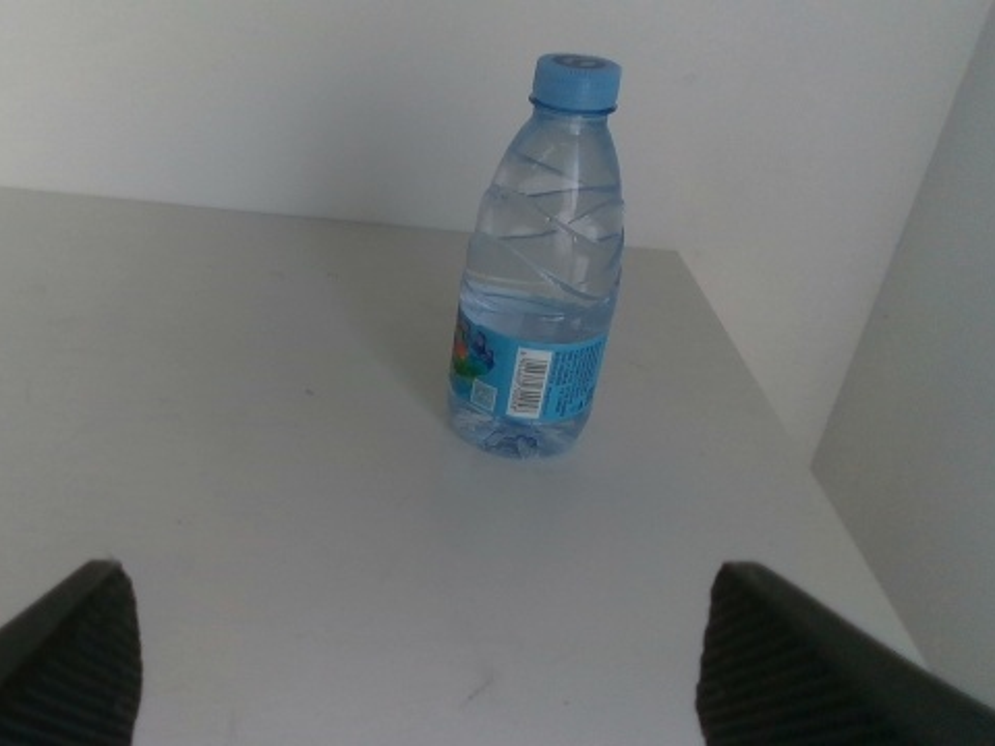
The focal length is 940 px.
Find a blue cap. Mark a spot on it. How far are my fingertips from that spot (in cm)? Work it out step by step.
Where the fingertips would meet: at (429, 620), depth ~ 11.9 cm
Blue cap: at (577, 79), depth ~ 34.4 cm
Forward = object depth - fingertip depth = 34.4 - 11.9 = 22.5 cm
Right of the fingertips ~ 6.7 cm
Down from the fingertips ~ -13.8 cm
Distance = sqrt(forward**2 + right**2 + down**2) = sqrt(22.5**2 + 6.7**2 + (-13.8)**2) = 27.2 cm
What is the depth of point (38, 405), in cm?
42.2
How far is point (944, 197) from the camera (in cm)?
58.5
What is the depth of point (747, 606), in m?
0.105
